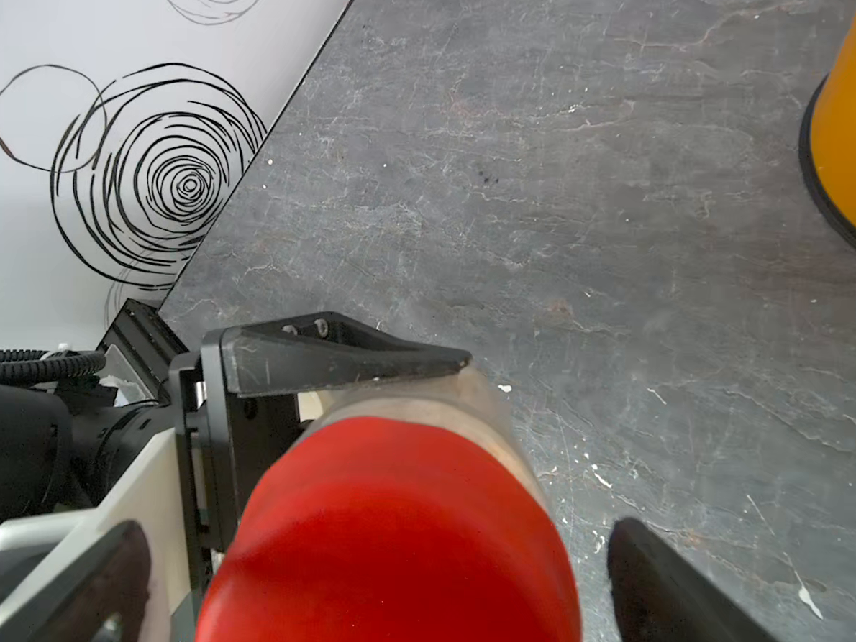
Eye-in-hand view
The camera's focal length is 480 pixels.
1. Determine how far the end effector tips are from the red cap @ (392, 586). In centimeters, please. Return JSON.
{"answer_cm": 2.2}
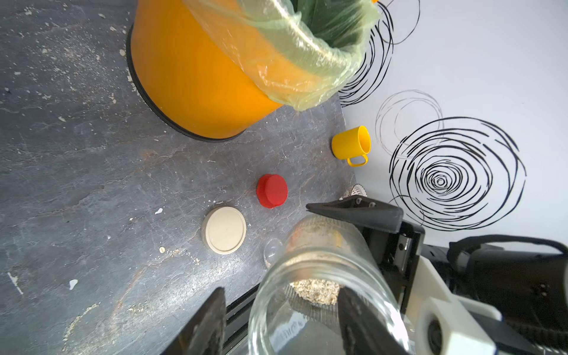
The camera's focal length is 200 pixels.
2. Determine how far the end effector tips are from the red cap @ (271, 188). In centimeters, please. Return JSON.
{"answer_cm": 32.9}
